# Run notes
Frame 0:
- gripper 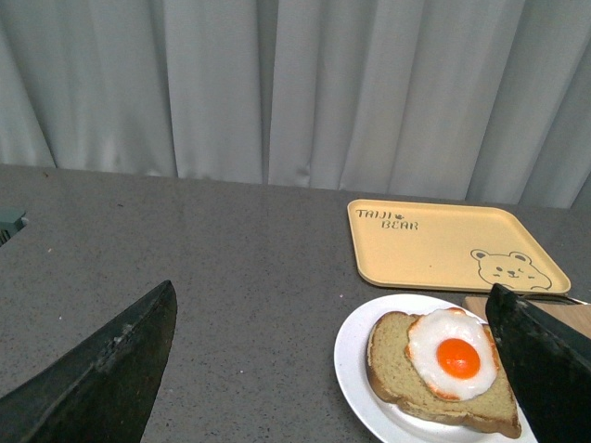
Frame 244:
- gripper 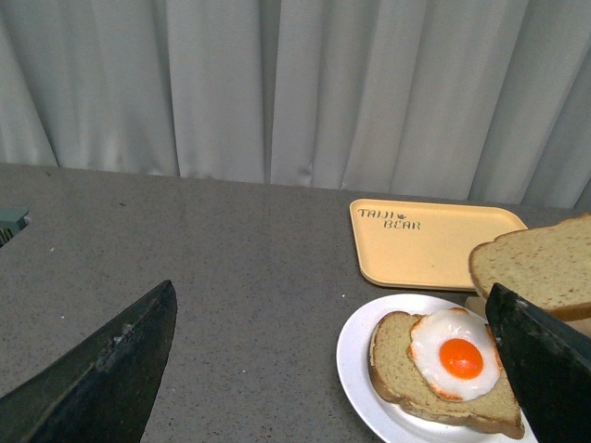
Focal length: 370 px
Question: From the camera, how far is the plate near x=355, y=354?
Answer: 392 mm

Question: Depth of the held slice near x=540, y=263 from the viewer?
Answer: 340 mm

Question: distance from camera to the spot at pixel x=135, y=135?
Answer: 719 mm

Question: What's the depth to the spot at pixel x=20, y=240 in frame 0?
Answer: 561 mm

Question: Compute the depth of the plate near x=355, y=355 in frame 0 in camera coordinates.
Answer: 392 mm

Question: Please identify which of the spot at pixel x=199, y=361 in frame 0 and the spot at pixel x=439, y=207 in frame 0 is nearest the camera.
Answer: the spot at pixel x=199, y=361 in frame 0

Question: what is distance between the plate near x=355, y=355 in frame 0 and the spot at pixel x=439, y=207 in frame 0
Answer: 415 mm

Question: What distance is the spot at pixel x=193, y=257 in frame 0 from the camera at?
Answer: 547 mm

